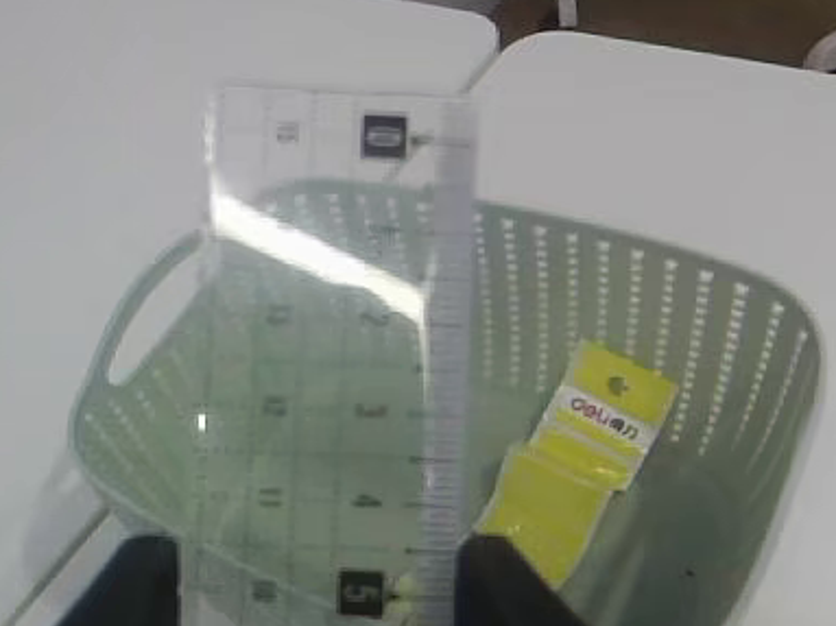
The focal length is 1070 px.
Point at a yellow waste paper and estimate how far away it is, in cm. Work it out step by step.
Position in the image: (581, 467)
Opposite edges: (534, 434), (622, 489)
Apparent size = sqrt((622 - 534)^2 + (489 - 434)^2) = 104 px
Real size ≈ 3.7 cm
Distance from the camera = focal length * real size / apparent size = 1070 * 3.7 / 104 = 38.1 cm
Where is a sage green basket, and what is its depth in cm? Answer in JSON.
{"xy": [686, 347], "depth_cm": 36.0}
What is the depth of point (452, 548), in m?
0.118
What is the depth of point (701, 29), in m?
1.719
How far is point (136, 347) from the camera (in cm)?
49.2
